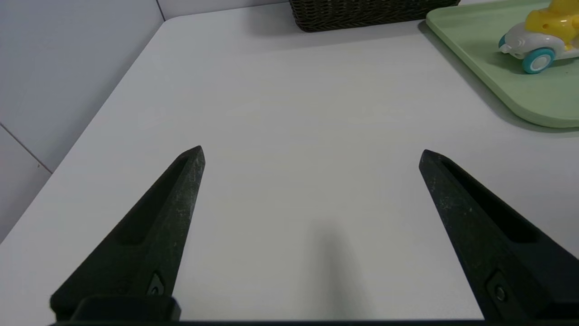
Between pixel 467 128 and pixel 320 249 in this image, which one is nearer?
pixel 320 249

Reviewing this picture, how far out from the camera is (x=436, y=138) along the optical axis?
0.247 metres

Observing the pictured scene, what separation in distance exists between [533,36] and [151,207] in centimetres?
36.4

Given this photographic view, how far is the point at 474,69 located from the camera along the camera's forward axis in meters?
0.301

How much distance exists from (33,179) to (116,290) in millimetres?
280

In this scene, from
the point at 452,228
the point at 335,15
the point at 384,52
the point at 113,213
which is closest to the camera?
the point at 452,228

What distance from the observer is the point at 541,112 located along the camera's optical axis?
0.251 meters

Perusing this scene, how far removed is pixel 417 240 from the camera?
0.185m

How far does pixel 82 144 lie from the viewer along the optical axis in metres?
0.299

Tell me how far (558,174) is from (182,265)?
10.63 inches

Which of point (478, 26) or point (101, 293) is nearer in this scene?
point (101, 293)

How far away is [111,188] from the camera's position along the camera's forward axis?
249 millimetres

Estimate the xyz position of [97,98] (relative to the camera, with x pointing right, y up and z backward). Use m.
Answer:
(-0.238, 0.083, -0.358)

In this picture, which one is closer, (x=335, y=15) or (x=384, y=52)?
(x=384, y=52)

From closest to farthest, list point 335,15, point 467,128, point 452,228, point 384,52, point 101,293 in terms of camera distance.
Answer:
point 101,293
point 452,228
point 467,128
point 384,52
point 335,15

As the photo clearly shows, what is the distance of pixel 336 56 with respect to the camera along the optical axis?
37.2 centimetres

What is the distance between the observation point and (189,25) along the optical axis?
0.519 m

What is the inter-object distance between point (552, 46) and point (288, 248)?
315 millimetres

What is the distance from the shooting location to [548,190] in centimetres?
19.9

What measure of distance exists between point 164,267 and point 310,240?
0.406 feet

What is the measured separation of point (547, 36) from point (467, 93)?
8.6 cm

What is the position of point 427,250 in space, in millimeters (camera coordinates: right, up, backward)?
(86, -53, -179)

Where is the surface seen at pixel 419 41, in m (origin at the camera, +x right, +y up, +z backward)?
(0.170, 0.160, -0.376)
